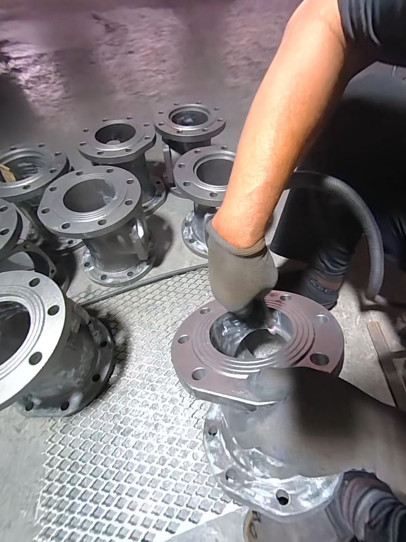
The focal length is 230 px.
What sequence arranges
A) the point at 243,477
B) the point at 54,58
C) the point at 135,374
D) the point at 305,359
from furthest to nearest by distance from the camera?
1. the point at 54,58
2. the point at 135,374
3. the point at 243,477
4. the point at 305,359

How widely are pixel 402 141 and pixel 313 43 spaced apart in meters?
0.232

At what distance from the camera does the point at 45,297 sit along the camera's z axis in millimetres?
414

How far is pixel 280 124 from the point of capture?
0.704ft

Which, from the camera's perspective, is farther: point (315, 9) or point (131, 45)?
point (131, 45)

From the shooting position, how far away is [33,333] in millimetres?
382

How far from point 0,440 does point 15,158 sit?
71.6 centimetres

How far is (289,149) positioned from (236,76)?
1873 millimetres

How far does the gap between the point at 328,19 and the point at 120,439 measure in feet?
2.324

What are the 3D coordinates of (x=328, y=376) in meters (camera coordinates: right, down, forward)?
(0.125, 0.105, 0.229)

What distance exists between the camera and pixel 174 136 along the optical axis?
73.0cm

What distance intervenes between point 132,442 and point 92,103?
1.782m

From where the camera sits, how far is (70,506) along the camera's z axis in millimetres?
442

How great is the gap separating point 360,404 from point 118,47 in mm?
2920

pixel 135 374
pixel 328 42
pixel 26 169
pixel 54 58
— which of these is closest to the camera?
pixel 328 42

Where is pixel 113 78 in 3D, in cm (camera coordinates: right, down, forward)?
(-65.8, -140.8, 168.4)

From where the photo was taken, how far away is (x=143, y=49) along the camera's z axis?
6.648ft

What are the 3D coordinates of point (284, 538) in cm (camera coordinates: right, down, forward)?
(13.4, 43.5, 37.5)

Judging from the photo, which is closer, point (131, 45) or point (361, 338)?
point (361, 338)

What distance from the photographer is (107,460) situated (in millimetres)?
483

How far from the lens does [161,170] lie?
106.9 cm

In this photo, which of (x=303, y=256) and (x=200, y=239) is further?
(x=200, y=239)

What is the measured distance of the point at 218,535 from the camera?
42.3cm
